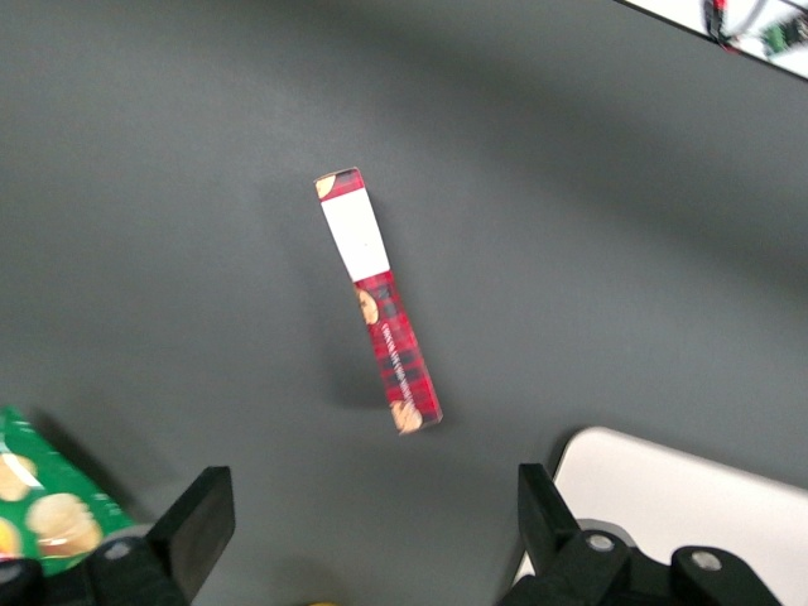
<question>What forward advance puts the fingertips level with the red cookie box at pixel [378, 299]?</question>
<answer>10.6 inches</answer>
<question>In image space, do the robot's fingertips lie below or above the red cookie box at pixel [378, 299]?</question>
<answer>Below</answer>
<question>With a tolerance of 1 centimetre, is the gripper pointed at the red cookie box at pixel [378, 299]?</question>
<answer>No</answer>
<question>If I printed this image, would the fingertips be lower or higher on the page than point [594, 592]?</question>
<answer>Higher</answer>
